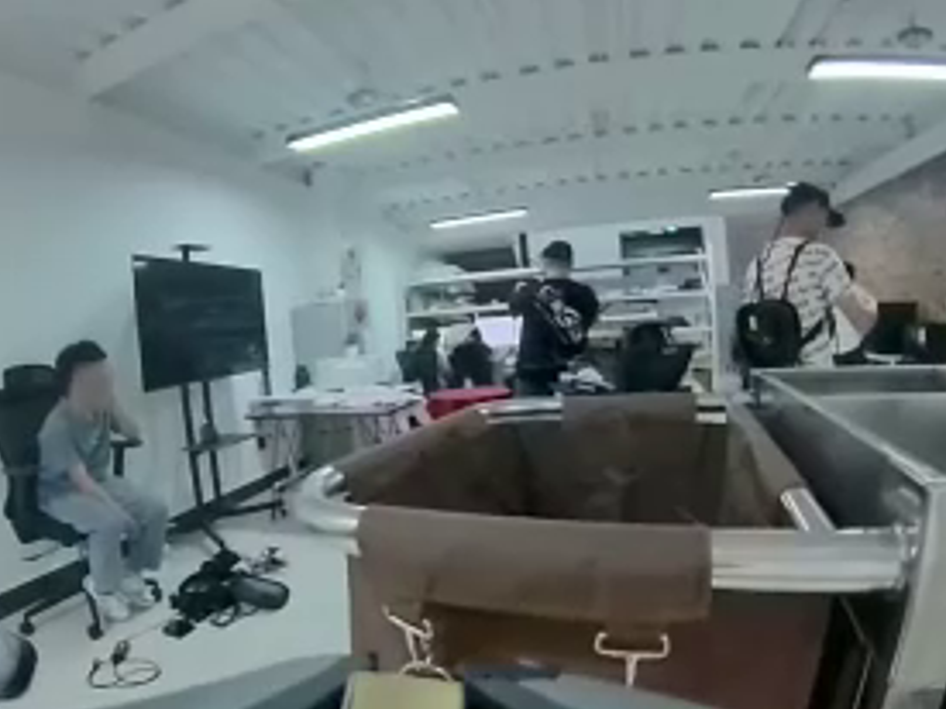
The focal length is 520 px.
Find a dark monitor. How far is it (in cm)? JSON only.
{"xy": [197, 314], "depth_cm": 326.9}
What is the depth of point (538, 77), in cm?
322.7
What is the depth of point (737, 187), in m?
4.29
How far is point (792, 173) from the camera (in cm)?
401.4
